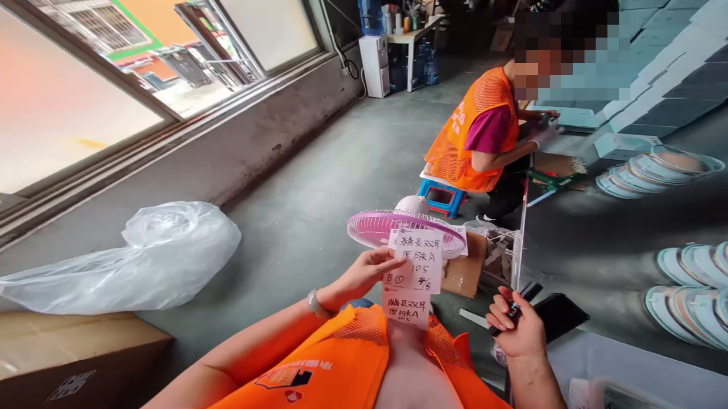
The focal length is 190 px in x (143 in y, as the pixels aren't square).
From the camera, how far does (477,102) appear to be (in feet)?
1.86

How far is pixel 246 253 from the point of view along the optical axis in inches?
62.59

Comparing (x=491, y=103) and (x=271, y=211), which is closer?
(x=491, y=103)

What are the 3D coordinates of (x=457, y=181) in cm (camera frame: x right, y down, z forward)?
(50.1, -16.1, 93.9)

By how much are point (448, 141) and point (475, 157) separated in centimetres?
22.5

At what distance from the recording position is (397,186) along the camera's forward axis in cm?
173.3

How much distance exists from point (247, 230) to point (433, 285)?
6.291 feet

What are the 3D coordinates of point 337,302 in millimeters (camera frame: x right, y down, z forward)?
(-35, 187, 274)

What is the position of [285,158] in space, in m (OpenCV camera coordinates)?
(-0.909, -0.730, 2.397)

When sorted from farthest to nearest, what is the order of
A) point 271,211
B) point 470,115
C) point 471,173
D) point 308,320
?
point 271,211 > point 471,173 > point 470,115 > point 308,320

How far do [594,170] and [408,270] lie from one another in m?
0.99

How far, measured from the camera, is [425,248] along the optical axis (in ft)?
0.98

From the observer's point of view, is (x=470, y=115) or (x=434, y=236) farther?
(x=470, y=115)

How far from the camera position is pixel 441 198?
5.418 ft

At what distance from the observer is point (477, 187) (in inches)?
37.01

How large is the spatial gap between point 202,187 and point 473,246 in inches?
94.41

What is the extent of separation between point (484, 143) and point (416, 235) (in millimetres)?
558

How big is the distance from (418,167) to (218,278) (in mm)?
1998

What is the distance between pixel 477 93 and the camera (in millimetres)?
579

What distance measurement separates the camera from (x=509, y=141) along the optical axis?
0.61 meters

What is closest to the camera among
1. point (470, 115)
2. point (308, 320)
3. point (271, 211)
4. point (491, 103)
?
point (308, 320)

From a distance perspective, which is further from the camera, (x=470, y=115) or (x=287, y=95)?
(x=287, y=95)

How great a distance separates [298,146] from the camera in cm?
248.0
